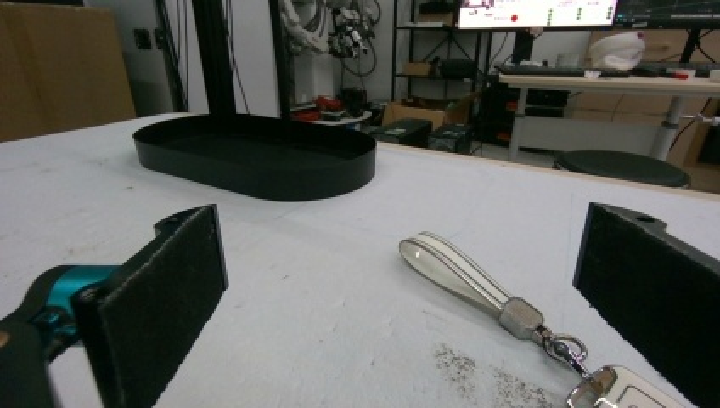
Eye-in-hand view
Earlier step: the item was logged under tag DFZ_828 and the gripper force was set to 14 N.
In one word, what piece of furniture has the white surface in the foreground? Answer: Table
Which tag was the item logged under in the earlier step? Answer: Tag DFZ_828
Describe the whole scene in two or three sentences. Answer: A gripper with two dark jaws is held over a white tabletop, where a keychain with a pale strap lies near a black oval tray. Behind the table is a cluttered indoor workspace with shelves, a cardboard box, a round stool and a desk with lit screens.
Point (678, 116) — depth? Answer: About 145cm from the camera.
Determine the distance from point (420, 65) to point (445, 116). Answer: 79cm
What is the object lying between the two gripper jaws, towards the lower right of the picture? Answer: It is a keychain with a pale strap loop and a metal clasp.
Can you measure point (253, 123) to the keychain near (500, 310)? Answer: ~42cm
